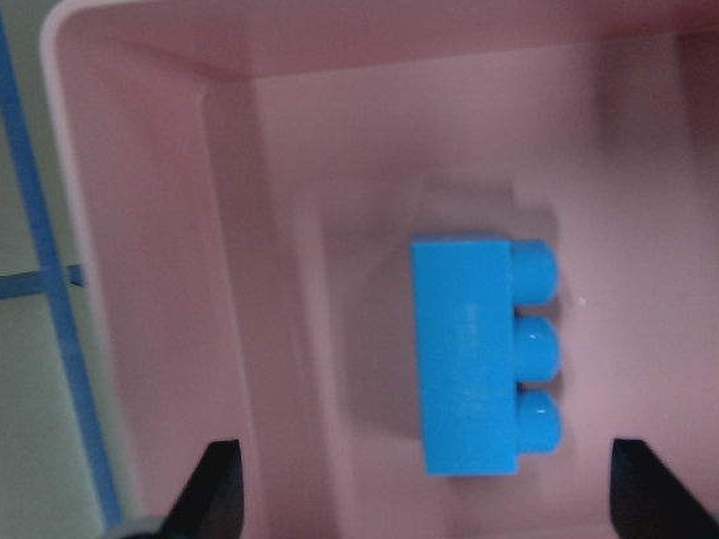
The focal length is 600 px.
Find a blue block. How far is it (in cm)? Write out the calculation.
Position in the image: (478, 350)
Endpoints: (418, 356), (557, 352)
Apparent size = sqrt((557 - 418)^2 + (356 - 352)^2) = 139 px
Real size: about 5.8 cm
Distance = focal length * real size / apparent size = 600 * 5.8 / 139 = 25.0 cm
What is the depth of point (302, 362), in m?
0.287
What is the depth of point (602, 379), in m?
0.286
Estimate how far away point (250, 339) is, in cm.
28.5
